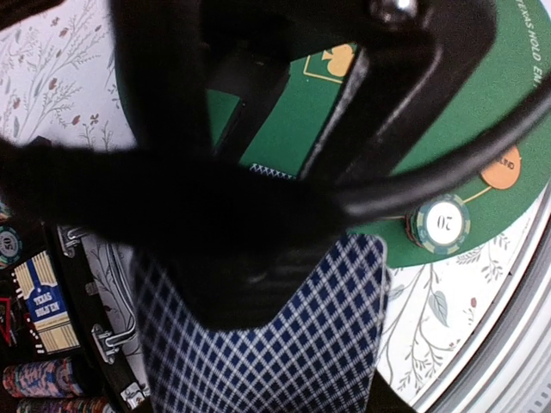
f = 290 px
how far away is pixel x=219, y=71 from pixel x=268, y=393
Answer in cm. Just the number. 10.1
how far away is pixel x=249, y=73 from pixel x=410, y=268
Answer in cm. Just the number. 17.3
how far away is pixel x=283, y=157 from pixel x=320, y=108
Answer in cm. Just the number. 4.6
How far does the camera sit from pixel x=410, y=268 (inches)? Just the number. 7.7
